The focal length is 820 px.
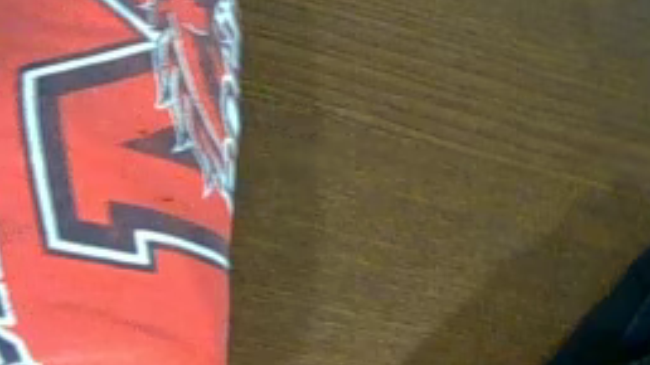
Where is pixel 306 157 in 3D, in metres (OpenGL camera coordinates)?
(-0.007, 0.010, -0.328)

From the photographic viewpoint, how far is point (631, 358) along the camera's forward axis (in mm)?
301

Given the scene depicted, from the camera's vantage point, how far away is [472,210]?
32.8 cm

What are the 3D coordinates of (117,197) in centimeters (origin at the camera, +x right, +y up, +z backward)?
(-6.1, -0.5, -24.5)

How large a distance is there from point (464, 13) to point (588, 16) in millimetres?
56

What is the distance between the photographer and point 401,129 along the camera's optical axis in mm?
335

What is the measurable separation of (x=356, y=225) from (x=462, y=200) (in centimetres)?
4.5

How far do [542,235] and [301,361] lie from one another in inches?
4.33

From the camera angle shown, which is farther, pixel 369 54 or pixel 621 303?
pixel 369 54

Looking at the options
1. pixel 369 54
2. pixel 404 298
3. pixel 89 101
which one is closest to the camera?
pixel 89 101

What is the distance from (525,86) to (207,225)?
0.16 metres

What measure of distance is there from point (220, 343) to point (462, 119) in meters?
0.14

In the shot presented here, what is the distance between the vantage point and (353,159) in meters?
0.33

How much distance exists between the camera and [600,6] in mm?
361

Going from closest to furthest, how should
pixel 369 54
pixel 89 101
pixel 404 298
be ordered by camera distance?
pixel 89 101 < pixel 404 298 < pixel 369 54

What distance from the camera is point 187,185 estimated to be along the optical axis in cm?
25.9

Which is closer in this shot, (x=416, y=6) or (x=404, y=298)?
(x=404, y=298)

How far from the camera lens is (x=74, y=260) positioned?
0.24m

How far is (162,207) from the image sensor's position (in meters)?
0.25

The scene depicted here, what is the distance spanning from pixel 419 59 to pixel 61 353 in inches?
7.40

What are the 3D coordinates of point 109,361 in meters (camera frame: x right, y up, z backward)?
(-0.064, -0.053, -0.242)

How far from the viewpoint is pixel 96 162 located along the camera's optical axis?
245 mm
